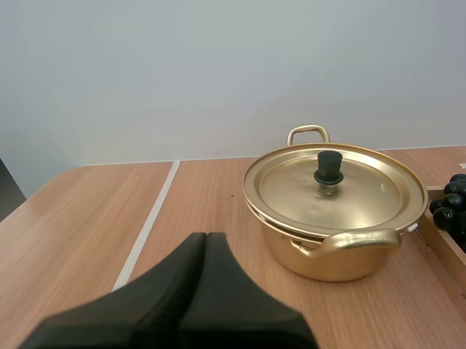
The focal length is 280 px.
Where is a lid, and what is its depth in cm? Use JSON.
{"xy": [346, 188], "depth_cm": 26.2}
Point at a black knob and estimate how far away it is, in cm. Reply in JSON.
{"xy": [329, 174], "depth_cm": 26.7}
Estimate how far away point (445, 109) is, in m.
0.44
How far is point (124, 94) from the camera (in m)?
0.45
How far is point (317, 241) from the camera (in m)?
0.21
